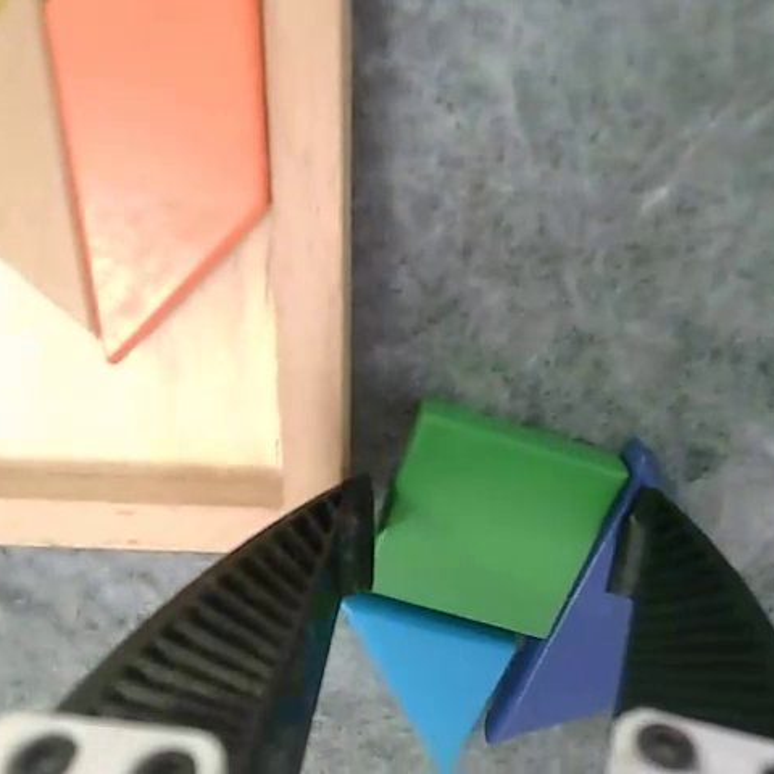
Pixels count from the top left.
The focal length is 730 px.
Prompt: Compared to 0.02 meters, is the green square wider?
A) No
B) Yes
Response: B

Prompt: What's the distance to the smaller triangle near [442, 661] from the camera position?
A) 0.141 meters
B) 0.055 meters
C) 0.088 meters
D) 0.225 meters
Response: A

